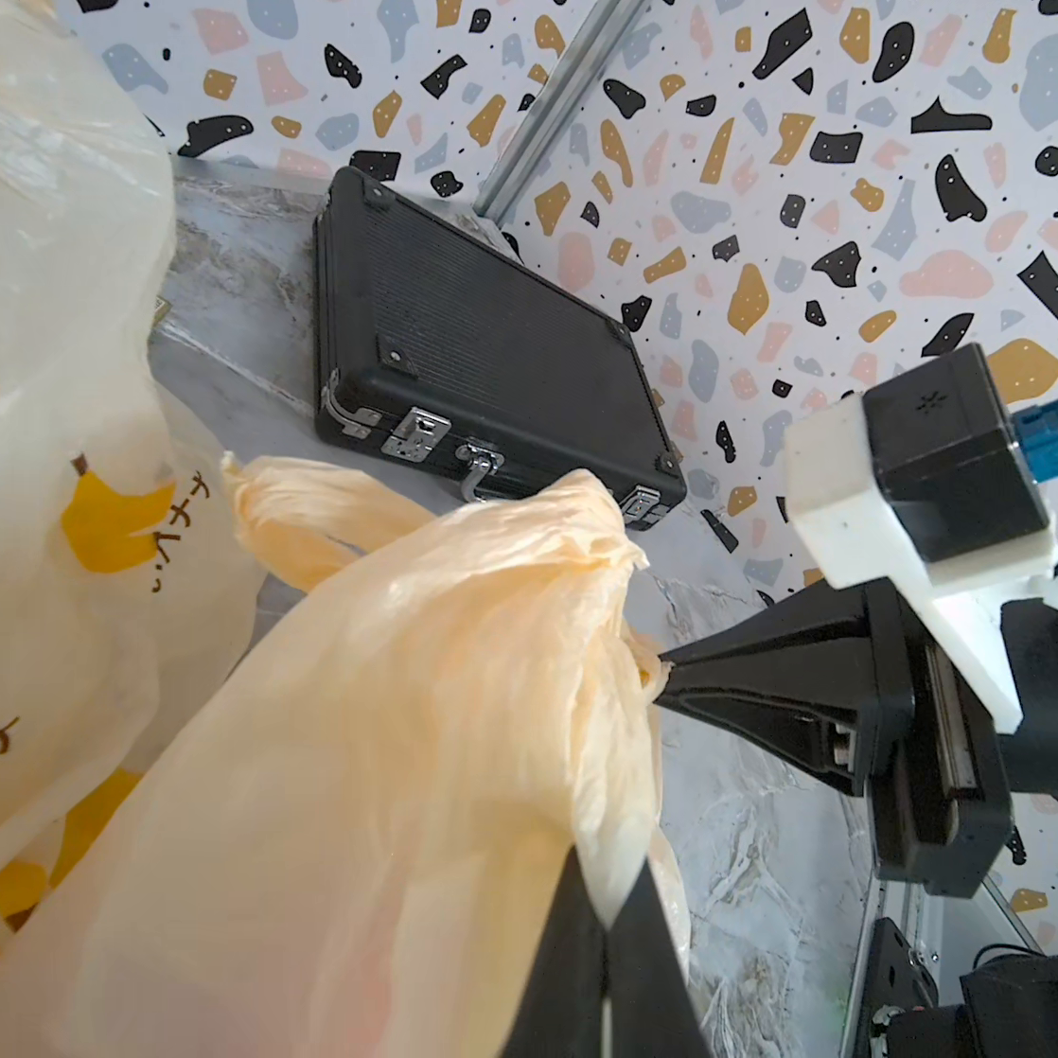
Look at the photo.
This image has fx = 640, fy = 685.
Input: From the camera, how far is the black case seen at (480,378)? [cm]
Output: 42.2 centimetres.
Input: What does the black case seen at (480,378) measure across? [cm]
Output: 30.7 centimetres.
